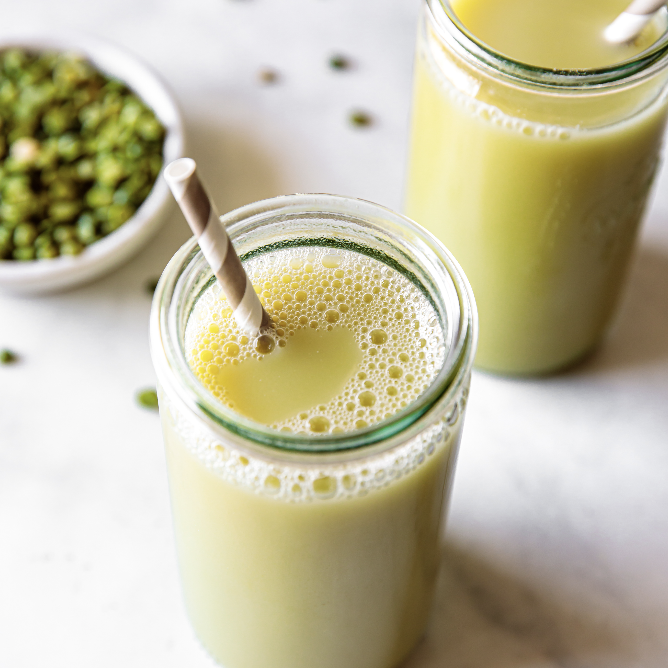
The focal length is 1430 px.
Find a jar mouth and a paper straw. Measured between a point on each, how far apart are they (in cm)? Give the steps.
Jar mouth: at (333, 234), depth ≈ 33.9 cm
Paper straw: at (216, 244), depth ≈ 29.4 cm
Gap across the image ≈ 2.4 cm
Depth gap = 33.9 − 29.4 = 4.5 cm
Straight-line distance = √(gap across the image² + depth gap²) = √(2.4² + 4.5²) = 5.1 cm
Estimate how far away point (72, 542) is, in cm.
41.0
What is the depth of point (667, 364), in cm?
44.7
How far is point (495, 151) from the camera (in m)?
0.370
